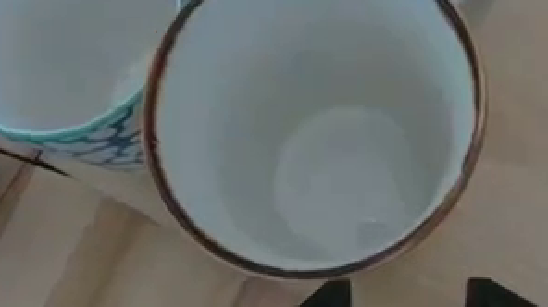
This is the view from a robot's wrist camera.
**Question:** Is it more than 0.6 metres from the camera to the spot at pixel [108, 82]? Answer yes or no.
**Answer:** No.

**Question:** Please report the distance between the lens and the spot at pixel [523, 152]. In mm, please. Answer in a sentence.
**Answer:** The spot at pixel [523, 152] sits 262 millimetres from the camera.

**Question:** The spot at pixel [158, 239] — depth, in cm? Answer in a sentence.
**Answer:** The depth of the spot at pixel [158, 239] is 33.3 centimetres.

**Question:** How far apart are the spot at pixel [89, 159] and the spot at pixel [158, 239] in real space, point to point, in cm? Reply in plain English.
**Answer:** Straight-line distance, the spot at pixel [89, 159] to the spot at pixel [158, 239]: 12.3 centimetres.

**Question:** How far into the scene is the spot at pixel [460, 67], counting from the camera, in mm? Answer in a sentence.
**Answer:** Looking through the camera, the spot at pixel [460, 67] is about 161 millimetres away.

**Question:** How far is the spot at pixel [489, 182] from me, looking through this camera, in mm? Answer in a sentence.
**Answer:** The distance from the camera to the spot at pixel [489, 182] is 262 millimetres.

